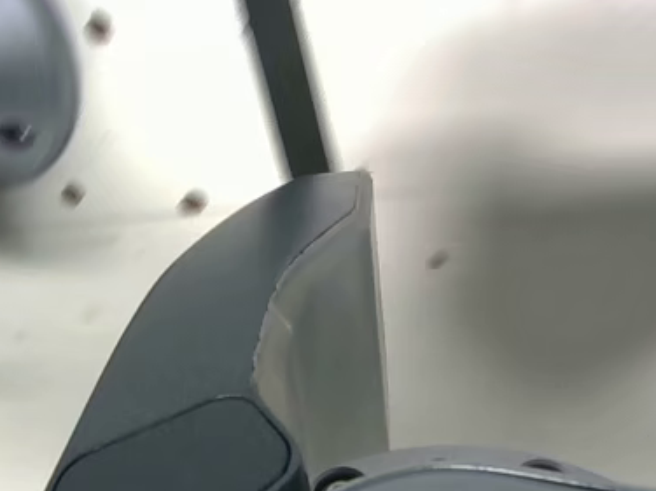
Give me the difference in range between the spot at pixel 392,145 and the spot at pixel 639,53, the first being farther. 0.033 m more distance.
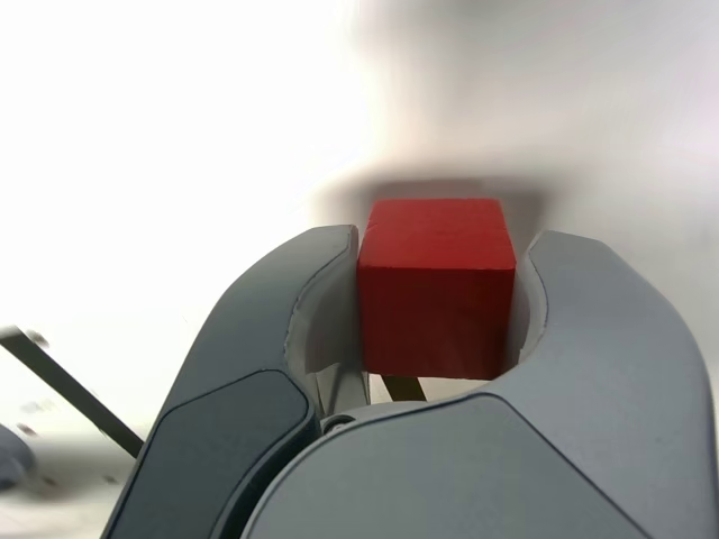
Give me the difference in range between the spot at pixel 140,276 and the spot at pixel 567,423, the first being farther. 0.144 m more distance.
